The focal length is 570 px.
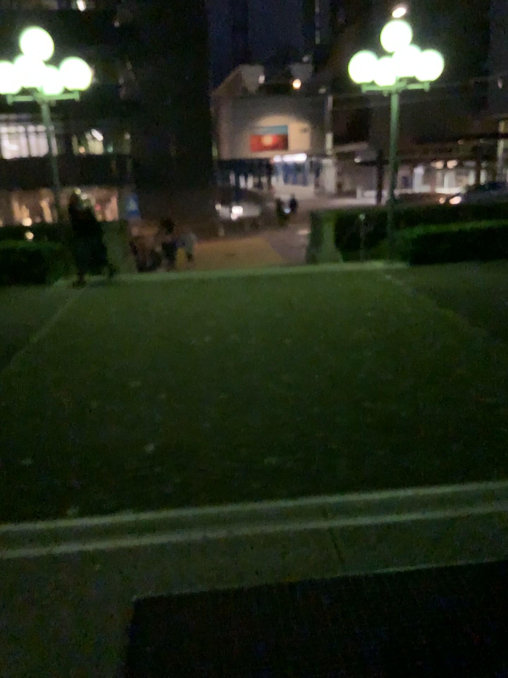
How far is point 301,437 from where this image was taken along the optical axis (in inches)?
165

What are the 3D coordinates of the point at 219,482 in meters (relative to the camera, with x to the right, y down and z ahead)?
(-0.21, 0.95, 3.63)

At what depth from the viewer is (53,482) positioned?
3.67 metres

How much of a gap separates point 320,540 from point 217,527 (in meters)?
0.45

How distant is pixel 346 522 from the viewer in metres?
2.51

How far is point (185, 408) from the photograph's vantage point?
4.78m

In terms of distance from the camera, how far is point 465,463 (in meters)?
3.66

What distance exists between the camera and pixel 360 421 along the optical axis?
4.41m

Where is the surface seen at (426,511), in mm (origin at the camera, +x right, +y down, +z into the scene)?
(776, 804, 2572)

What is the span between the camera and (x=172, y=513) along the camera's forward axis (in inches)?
105

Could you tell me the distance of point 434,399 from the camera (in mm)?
4715

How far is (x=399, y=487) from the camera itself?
11.2 feet

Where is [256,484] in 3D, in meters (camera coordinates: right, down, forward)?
(0.02, 0.95, 3.57)

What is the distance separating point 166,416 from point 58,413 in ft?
2.98
